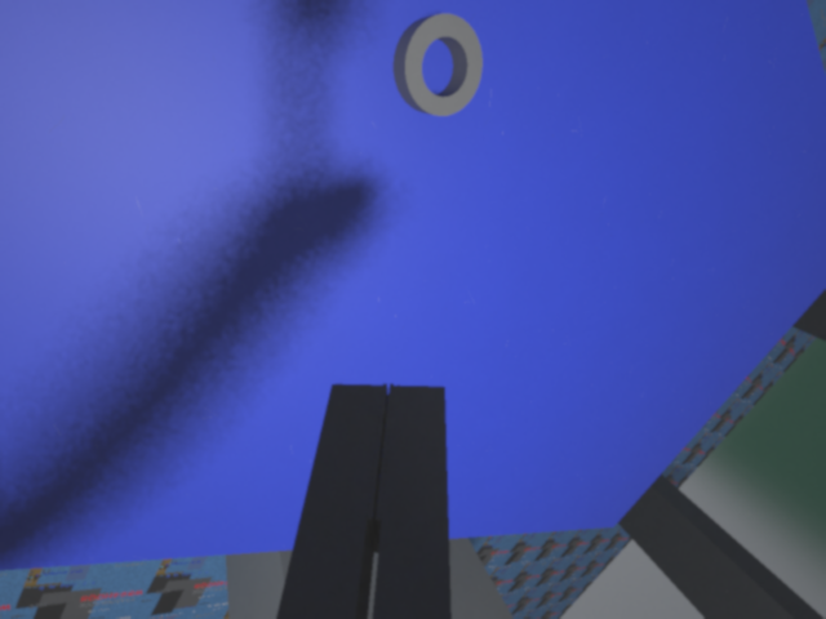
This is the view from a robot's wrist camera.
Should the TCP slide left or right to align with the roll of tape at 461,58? right
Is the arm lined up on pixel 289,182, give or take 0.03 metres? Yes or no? no
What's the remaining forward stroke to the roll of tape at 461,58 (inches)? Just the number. 9.2
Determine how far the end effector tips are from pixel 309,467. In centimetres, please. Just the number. 32.4
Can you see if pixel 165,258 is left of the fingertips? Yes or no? yes
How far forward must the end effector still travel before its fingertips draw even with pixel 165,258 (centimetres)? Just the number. 13.7
